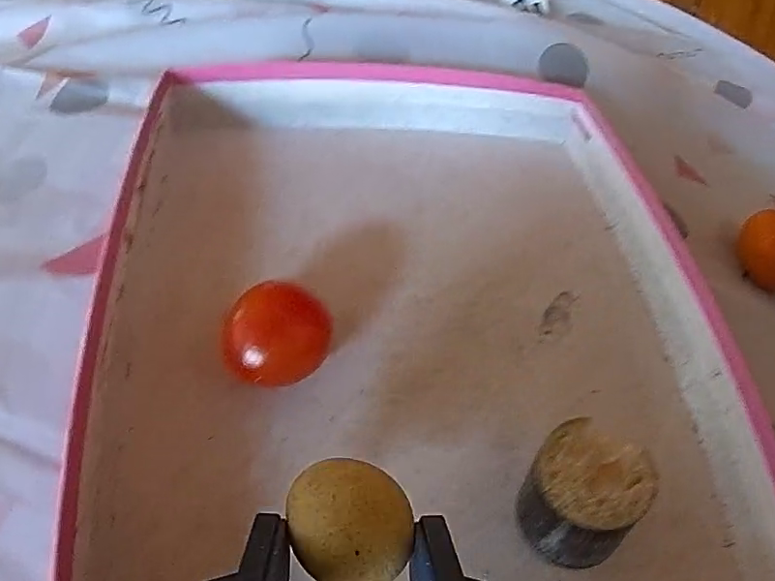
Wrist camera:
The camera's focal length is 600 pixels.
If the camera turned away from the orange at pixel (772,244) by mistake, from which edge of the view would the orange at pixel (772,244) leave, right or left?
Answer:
right
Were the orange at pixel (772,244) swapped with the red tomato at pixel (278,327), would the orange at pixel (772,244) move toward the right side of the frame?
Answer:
no
